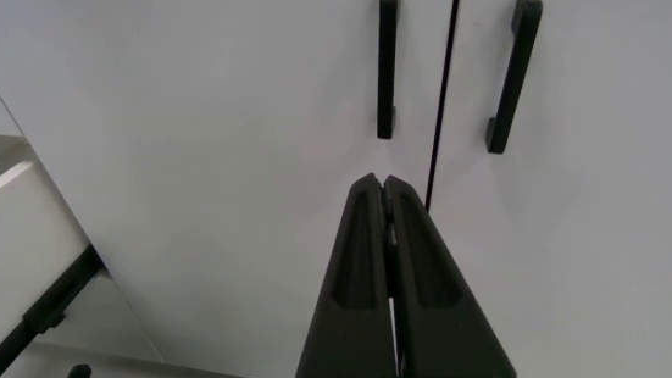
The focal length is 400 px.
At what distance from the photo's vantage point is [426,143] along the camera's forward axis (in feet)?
1.04

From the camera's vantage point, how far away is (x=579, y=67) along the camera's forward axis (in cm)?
26.0

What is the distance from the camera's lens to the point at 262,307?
50.9cm

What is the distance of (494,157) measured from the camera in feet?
1.03

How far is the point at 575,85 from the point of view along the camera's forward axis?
10.53 inches

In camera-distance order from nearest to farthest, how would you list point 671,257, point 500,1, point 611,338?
point 500,1, point 671,257, point 611,338

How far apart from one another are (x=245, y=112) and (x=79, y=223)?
0.28 metres

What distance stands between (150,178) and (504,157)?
0.33m

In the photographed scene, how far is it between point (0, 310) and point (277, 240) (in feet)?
0.95

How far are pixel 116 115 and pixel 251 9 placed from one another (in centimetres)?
16.8

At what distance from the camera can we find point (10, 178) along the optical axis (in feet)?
1.37

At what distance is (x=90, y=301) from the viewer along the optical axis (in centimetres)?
59.1

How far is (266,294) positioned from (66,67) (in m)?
0.31

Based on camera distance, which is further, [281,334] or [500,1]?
[281,334]

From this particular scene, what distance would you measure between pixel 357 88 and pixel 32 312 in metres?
0.43

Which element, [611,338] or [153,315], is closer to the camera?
[611,338]

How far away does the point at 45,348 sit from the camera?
72.4 centimetres

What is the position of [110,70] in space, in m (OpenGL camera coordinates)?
(-0.181, 0.095, -0.329)

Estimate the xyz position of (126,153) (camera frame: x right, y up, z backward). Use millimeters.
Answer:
(-198, 34, -384)

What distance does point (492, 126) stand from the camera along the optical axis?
0.29 m

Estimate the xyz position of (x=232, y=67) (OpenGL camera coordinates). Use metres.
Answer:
(-0.078, 0.091, -0.307)

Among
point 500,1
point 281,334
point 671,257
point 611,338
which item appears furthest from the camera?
point 281,334

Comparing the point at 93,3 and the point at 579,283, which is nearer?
the point at 93,3
